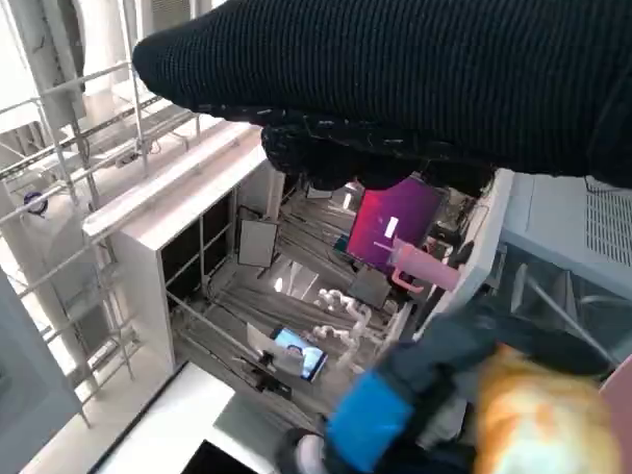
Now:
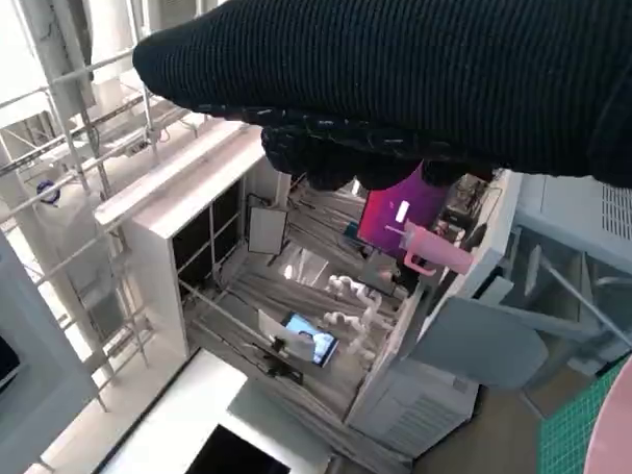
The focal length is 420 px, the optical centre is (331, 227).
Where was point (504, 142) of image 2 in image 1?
on the gripper
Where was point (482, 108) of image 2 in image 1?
on the gripper
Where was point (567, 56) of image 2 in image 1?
on the gripper
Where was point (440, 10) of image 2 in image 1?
on the gripper
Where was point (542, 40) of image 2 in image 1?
on the gripper
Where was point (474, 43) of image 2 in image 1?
on the gripper
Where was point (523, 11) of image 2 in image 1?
on the gripper
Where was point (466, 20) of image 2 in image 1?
on the gripper
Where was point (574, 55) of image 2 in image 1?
on the gripper
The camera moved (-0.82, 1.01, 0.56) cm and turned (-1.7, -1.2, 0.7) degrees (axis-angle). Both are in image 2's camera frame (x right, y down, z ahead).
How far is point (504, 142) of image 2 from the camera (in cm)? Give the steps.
In image 1: it moves with the camera, so can't triangulate
Estimated depth ≈ 6.5 cm
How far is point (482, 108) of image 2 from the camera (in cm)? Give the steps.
In image 1: it moves with the camera, so can't triangulate
Estimated depth ≈ 6.4 cm
